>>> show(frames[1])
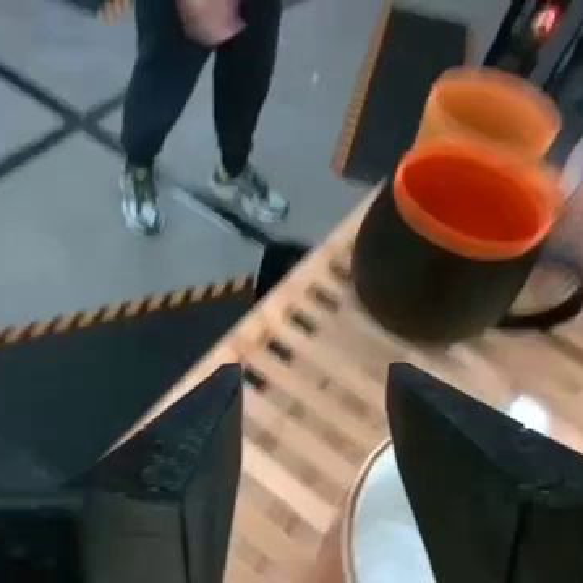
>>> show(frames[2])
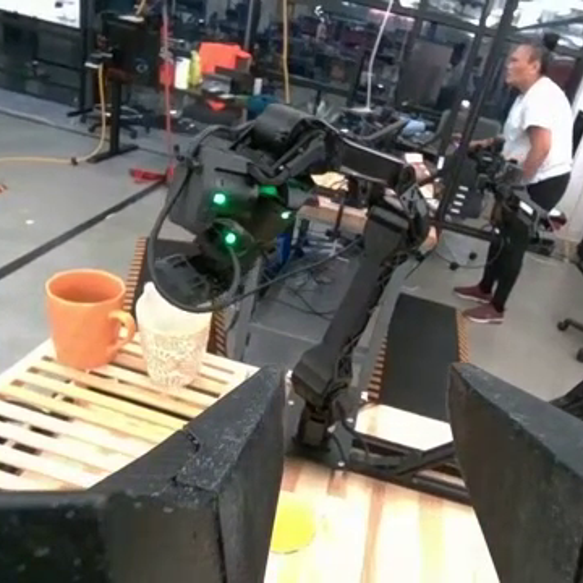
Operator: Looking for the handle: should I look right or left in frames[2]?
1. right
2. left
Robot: 2.
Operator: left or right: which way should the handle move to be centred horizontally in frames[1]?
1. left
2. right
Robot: 1.
